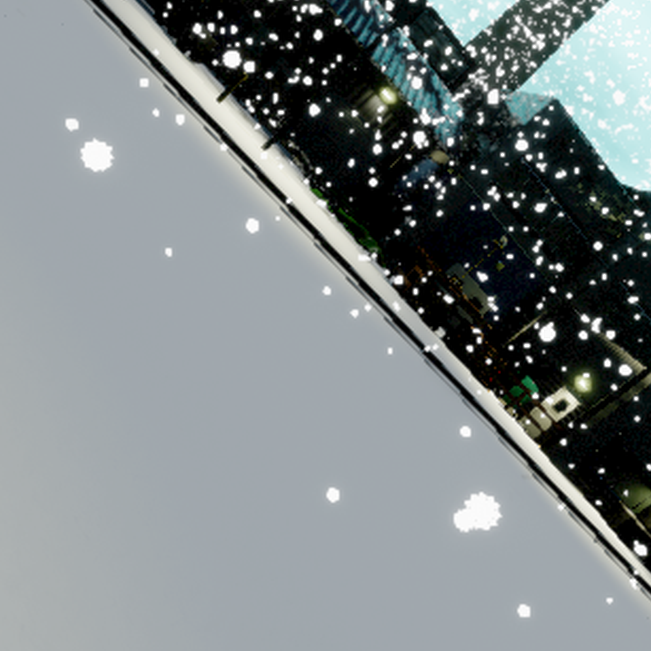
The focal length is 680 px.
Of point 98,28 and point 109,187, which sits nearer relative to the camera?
point 109,187

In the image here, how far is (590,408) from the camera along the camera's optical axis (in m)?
27.0

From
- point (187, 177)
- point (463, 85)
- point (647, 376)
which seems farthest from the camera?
point (463, 85)

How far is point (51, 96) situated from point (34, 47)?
1435 millimetres

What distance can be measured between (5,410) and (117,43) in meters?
13.3

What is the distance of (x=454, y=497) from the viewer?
1035cm

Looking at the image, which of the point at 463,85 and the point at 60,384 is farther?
the point at 463,85

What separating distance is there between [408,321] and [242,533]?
53.2ft

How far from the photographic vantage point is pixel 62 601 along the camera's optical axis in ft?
9.36

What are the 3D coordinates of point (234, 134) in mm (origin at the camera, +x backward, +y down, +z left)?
(-17785, -5149, 2485)

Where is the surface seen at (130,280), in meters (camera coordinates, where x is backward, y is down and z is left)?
(-5.78, -0.40, 1.71)

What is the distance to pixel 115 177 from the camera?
752 centimetres

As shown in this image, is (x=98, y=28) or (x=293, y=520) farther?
(x=98, y=28)

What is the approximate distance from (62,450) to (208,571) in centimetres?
108

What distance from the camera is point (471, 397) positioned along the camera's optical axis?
66.2 feet

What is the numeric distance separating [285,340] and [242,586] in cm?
480

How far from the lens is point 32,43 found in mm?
8589

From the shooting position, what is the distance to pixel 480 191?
1212 inches

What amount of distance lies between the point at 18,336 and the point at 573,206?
102 feet

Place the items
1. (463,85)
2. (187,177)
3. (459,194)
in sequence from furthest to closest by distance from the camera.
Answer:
1. (463,85)
2. (459,194)
3. (187,177)

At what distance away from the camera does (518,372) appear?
29.9 m

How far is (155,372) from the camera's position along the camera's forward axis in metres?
4.97

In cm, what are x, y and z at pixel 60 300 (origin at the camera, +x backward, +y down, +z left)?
(-453, -18, 183)
